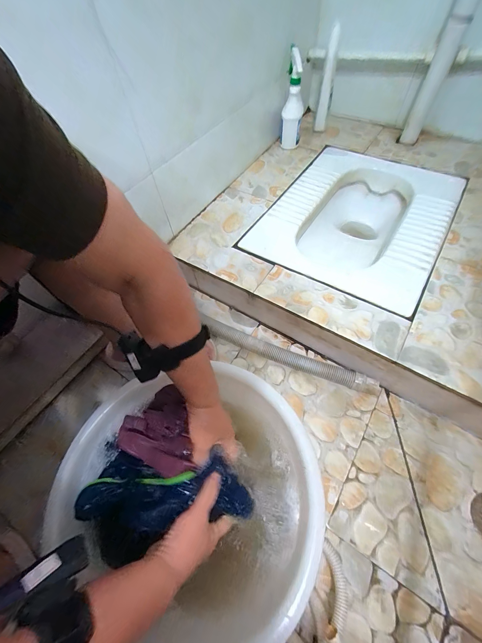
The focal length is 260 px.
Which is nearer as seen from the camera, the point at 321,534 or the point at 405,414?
the point at 321,534

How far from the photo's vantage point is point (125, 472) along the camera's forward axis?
37.5cm

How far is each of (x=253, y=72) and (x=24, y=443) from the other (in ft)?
3.790

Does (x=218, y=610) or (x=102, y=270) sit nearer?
(x=102, y=270)

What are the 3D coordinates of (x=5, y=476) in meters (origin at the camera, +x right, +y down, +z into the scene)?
(-0.447, 0.295, 0.502)

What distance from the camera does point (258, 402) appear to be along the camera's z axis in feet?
1.414

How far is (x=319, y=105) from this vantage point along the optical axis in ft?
2.949

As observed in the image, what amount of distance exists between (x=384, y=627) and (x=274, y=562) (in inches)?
8.10

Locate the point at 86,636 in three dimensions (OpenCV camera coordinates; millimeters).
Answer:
(-118, 240, 202)

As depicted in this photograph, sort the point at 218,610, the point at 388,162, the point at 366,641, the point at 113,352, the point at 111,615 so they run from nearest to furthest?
the point at 111,615 → the point at 218,610 → the point at 366,641 → the point at 113,352 → the point at 388,162

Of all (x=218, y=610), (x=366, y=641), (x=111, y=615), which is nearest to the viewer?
(x=111, y=615)

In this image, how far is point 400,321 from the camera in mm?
507

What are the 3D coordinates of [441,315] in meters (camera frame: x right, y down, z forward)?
(0.385, -0.012, 0.507)

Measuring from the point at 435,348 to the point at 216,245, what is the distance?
1.650 ft

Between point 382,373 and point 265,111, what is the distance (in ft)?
3.049

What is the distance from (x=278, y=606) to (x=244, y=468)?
0.488 feet

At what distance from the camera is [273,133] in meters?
0.961

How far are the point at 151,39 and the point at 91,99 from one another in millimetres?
127

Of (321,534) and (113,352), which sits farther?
(113,352)

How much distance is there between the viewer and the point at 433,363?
459 millimetres

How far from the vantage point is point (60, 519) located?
1.151 ft

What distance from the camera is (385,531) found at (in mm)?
435

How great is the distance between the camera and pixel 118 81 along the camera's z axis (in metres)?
0.414
